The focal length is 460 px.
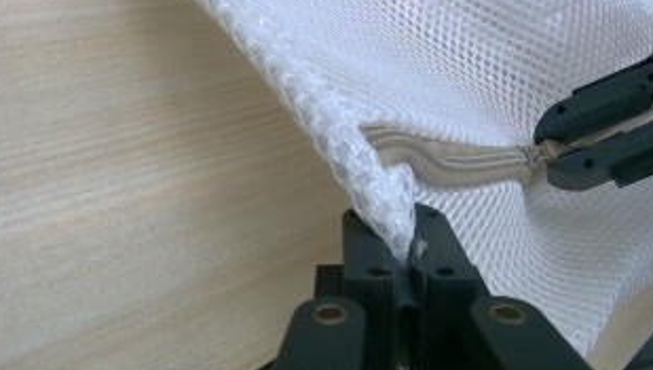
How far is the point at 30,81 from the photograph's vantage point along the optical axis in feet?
0.431

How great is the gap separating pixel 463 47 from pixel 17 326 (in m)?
0.184

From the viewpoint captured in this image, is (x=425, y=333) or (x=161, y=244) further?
(x=161, y=244)

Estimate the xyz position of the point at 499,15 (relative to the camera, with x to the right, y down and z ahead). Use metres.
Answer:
(0.076, -0.074, 0.201)

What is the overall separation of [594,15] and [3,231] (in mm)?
232

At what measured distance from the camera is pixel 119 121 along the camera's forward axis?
0.137 m

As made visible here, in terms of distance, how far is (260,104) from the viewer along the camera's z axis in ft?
0.525

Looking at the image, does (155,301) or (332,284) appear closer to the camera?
(332,284)

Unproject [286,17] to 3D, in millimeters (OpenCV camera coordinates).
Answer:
(-14, -59, 167)

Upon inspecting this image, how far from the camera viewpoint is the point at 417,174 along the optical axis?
127 mm

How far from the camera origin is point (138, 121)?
14.0 cm

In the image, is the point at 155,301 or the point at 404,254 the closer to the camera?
the point at 404,254

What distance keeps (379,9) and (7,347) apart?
16.7 centimetres

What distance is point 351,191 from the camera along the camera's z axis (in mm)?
97

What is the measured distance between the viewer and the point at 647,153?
0.448 feet

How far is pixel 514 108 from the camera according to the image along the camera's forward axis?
197mm

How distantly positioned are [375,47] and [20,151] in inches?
4.84

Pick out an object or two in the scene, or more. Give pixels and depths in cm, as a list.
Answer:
- beige zipper (455,157): 13.7 cm
